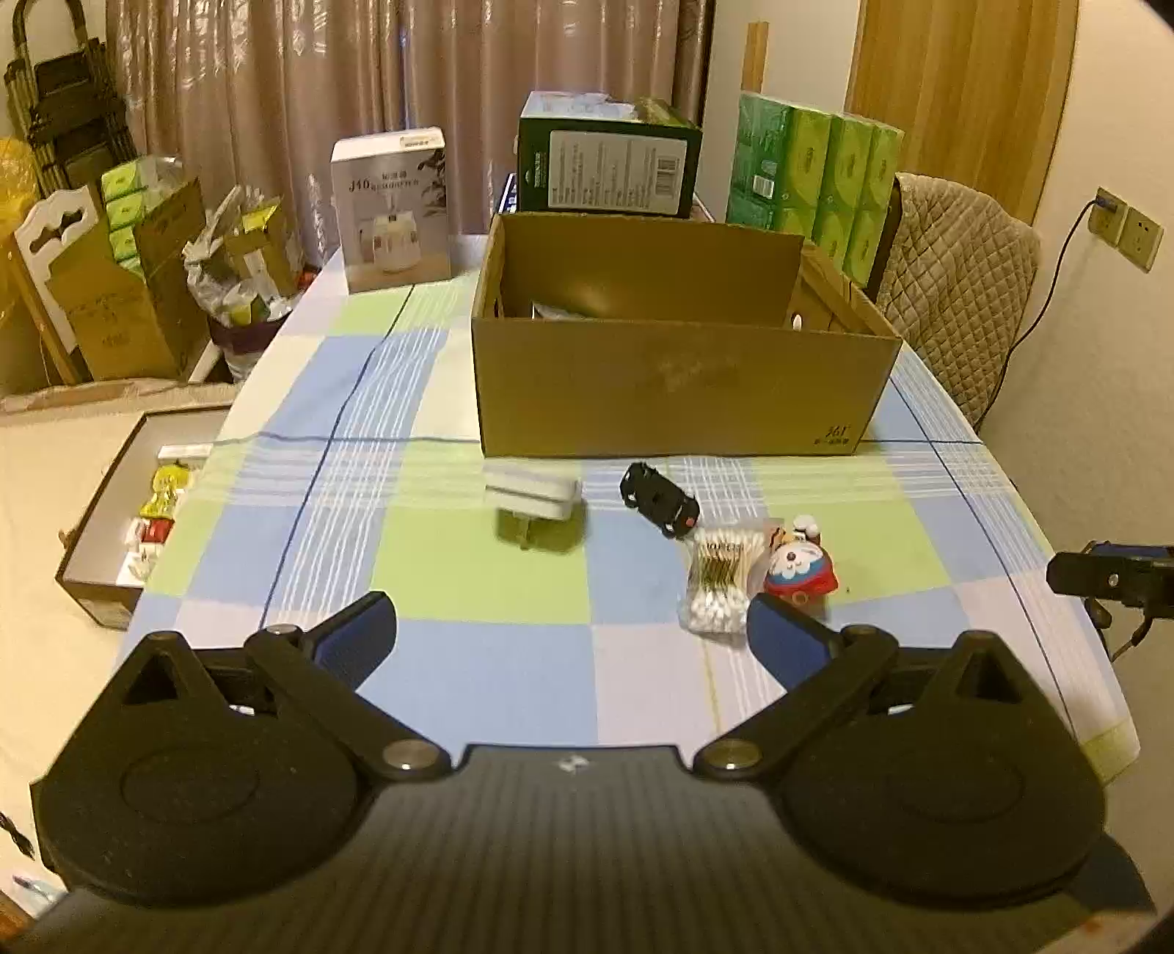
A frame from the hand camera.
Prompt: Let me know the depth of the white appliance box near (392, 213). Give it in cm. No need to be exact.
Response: 57 cm.

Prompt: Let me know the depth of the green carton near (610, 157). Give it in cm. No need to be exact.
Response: 53 cm.

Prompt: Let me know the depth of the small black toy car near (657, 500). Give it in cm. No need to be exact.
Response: 39 cm.

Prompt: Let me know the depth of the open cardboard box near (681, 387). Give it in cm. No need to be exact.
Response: 39 cm.

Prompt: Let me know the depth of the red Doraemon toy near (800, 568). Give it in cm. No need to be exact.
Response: 32 cm.

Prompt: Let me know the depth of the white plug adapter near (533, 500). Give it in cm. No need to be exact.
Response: 35 cm.

